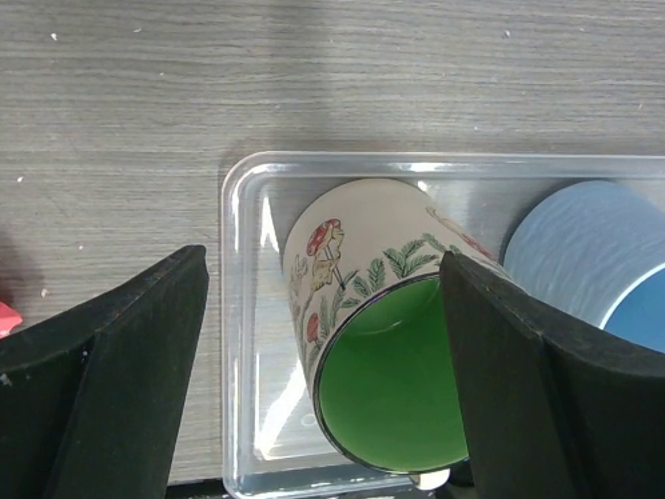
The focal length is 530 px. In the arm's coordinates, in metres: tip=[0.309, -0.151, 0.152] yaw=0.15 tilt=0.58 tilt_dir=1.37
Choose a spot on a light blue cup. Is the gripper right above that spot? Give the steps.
Light blue cup: at (594, 252)
Going straight down, the gripper lands at: (268, 144)
Gap right in the picture: about 0.160 m
Gap up in the picture: about -0.048 m
Picture right, in the arm's axes = (cos(yaw), sin(yaw)) = (cos(0.15), sin(0.15)) = (0.989, 0.149)
Picture up, in the arm's axes = (-sin(yaw), cos(yaw)) = (-0.149, 0.989)
Move = gap right * picture right + gap up * picture up = 0.160 * (0.989, 0.149) + (-0.048) * (-0.149, 0.989) = (0.165, -0.024) m
Goal = tip + move = (0.309, -0.151) + (0.165, -0.024) = (0.474, -0.175) m
Distance to move = sqrt(0.165^2 + (-0.024)^2) = 0.167 m
Lined up (within 0.02 m)? 0.167 >= 0.02, so no
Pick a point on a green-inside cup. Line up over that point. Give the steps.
Green-inside cup: at (387, 408)
Going straight down, the gripper lands at: (268, 144)
Gap right in the picture: about 0.044 m
Gap up in the picture: about -0.112 m
Picture right, in the arm's axes = (cos(yaw), sin(yaw)) = (cos(0.15), sin(0.15)) = (0.989, 0.149)
Picture up, in the arm's axes = (-sin(yaw), cos(yaw)) = (-0.149, 0.989)
Move = gap right * picture right + gap up * picture up = 0.044 * (0.989, 0.149) + (-0.112) * (-0.149, 0.989) = (0.060, -0.104) m
Goal = tip + move = (0.309, -0.151) + (0.060, -0.104) = (0.369, -0.255) m
Distance to move = sqrt(0.060^2 + (-0.104)^2) = 0.120 m
Lined up already (within 0.02 m)? 0.120 >= 0.02, so no
